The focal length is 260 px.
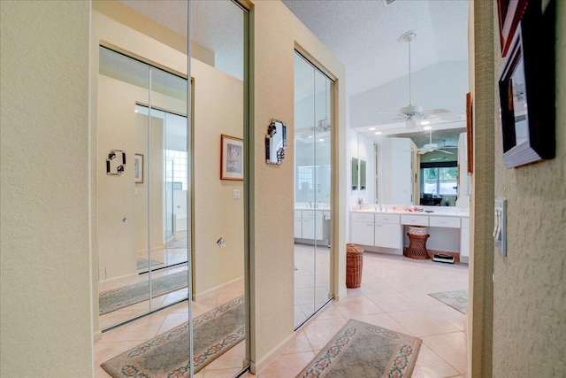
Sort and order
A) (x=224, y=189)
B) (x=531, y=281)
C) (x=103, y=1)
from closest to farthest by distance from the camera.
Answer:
(x=531, y=281) < (x=103, y=1) < (x=224, y=189)

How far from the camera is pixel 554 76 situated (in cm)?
34

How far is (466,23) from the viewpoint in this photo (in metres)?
3.29

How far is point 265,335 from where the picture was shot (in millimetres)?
1891

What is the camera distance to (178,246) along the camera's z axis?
1665 mm

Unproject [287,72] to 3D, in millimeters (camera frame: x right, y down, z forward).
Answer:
(40, -960, 2117)

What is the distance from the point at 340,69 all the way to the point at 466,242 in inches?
136

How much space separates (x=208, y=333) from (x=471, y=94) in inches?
92.1

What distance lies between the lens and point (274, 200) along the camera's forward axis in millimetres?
1984

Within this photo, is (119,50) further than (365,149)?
No

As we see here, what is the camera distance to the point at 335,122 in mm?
2979

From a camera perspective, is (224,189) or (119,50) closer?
(119,50)

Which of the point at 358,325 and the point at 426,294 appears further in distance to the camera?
the point at 426,294

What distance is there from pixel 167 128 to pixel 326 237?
6.88 feet

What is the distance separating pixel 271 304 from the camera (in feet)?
6.36

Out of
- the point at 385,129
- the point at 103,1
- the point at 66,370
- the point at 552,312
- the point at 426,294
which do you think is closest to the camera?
the point at 552,312

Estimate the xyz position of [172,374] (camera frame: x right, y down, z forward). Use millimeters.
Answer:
(-655, 1104, 1530)

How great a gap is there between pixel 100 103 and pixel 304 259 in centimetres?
231

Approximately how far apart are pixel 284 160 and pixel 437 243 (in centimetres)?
419

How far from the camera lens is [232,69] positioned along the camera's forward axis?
1865mm

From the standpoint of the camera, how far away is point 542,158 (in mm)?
362

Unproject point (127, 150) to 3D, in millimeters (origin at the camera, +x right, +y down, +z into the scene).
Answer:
(-893, -224, 1480)

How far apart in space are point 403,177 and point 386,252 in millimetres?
1537
